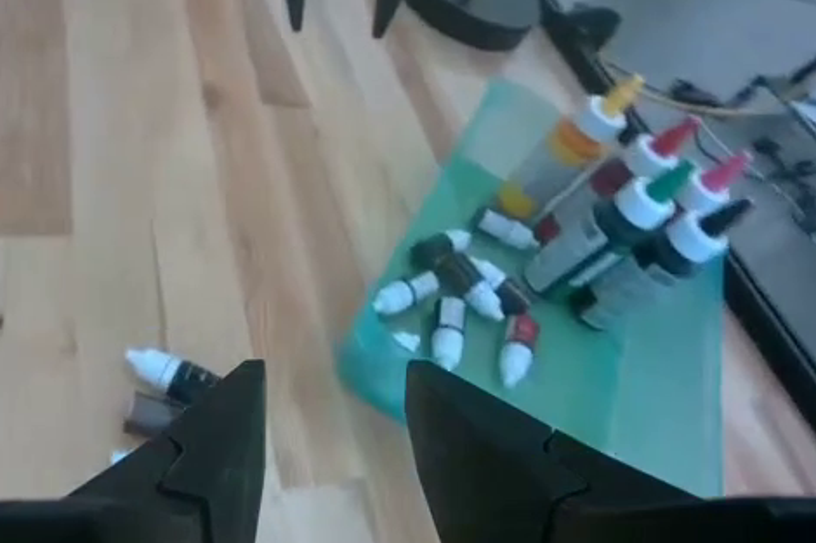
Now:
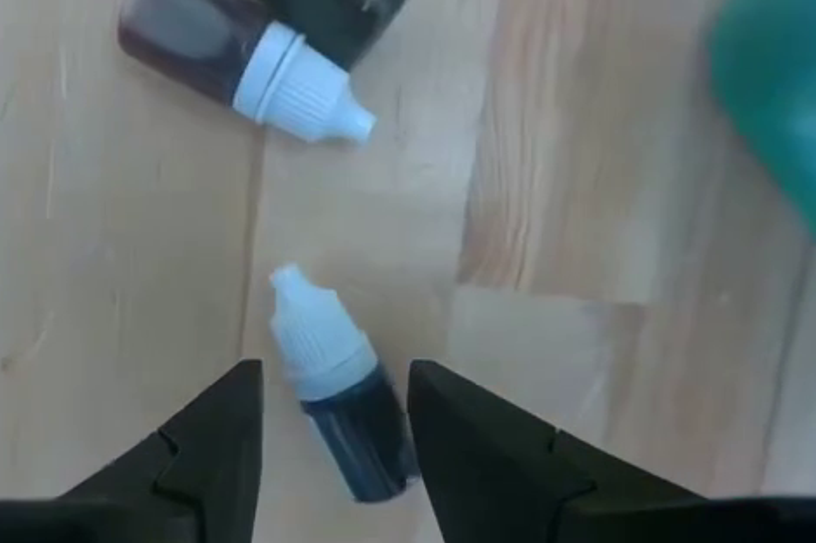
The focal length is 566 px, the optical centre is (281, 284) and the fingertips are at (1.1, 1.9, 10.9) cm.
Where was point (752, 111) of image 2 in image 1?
[366, 389]
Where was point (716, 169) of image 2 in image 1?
[366, 414]
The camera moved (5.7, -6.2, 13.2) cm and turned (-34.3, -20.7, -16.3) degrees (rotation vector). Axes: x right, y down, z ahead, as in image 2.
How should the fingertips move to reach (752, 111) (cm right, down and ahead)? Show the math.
Same point in image 1: (366, 389)
Lens distortion: small
With the camera's turn undone = (366, 389) rotated by (34.3, 20.7, 16.3) degrees = (628, 86)
Parallax in x = 628 − 752 = -124 px
Pixels from centre = 628 − 281 = 347 px
Depth = (focal length × move right − pixels from centre × move ahead) / parallax = (566 × 5.7 − 347 × 13.2) / (-124) = (3226.2 − 4580.4) / (-124) = -1354.2 / (-124) = 10.9 cm
Right of the camera = (x − centre x) × depth / focal length = (752 − 281) × 10.9 / 566 = 9.1 cm
Down from the camera = (y − centre y) × depth / focal length = (111 − 284) × 10.9 / 566 = -3.3 cm
Offset = (right, down, depth) − fingertips = (9.1, -3.3, 10.9) − (1.1, 1.9, 10.9) = (8.0, -5.2, 0.0) cm
If I closed now, would that point be between the fingertips? no
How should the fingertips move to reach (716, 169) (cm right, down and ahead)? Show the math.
Same point in image 1: (366, 414)
Lens distortion: small
With the camera's turn undone = (366, 414) rotated by (34.3, 20.7, 16.3) degrees = (613, 115)
Parallax in x = 613 − 716 = -103 px
Pixels from centre = 613 − 281 = 332 px
Depth = (focal length × move right − pixels from centre × move ahead) / parallax = (566 × 5.7 − 332 × 13.2) / (-103) = (3226.2 − 4382.4) / (-103) = -1156.2 / (-103) = 11.2 cm
Right of the camera = (x − centre x) × depth / focal length = (716 − 281) × 11.2 / 566 = 8.6 cm
Down from the camera = (y − centre y) × depth / focal length = (169 − 284) × 11.2 / 566 = -2.3 cm
Offset = (right, down, depth) − fingertips = (8.6, -2.3, 11.2) − (1.1, 1.9, 10.9) = (7.5, -4.2, 0.3) cm
If I closed now, would that point be between the fingertips? no
